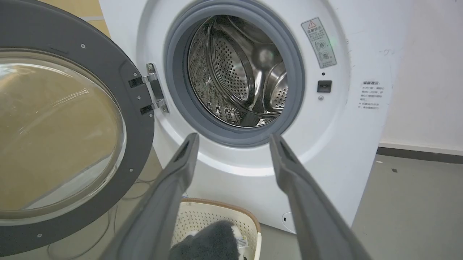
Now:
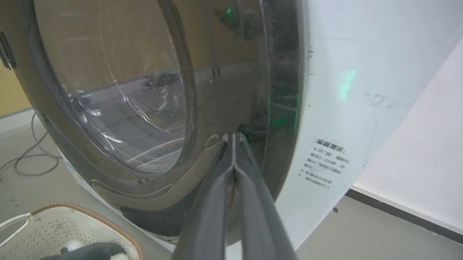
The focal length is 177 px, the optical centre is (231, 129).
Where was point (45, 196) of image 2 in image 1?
hidden
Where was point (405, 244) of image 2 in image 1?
out of view
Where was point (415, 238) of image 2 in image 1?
out of view
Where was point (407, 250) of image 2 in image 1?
out of view
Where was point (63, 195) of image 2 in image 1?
hidden
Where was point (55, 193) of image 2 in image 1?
hidden
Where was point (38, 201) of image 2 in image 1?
hidden
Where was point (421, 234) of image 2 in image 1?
out of view
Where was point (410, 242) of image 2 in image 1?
out of view
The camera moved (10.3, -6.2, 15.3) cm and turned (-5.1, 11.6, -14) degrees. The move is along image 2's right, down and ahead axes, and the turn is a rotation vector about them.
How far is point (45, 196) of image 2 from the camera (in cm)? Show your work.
Match in image 1: hidden, so can't triangulate
Depth by eye ≈ 53.2 cm
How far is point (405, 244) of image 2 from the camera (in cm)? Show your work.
Match in image 1: out of view, so can't triangulate
Depth by eye ≈ 60.1 cm
